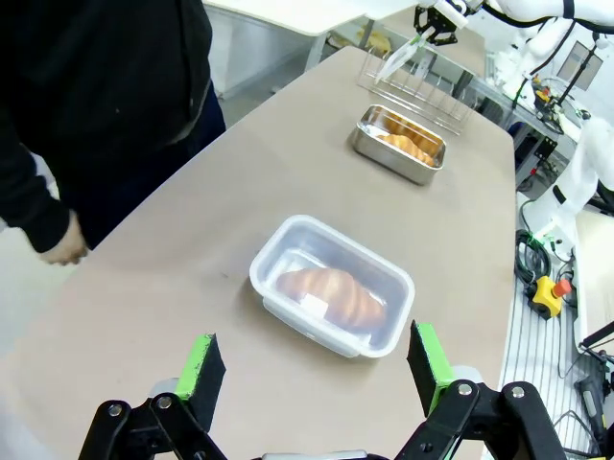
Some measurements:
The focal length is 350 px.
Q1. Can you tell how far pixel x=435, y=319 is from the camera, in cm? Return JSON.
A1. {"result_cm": 48.6}

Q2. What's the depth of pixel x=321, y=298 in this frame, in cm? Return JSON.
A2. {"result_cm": 41.9}

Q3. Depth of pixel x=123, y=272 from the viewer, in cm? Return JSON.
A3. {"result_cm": 41.1}

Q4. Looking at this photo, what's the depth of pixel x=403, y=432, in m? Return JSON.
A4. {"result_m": 0.374}

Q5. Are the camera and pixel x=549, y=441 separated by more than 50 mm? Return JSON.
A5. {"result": true}

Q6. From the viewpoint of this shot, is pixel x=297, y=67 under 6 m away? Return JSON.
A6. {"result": true}

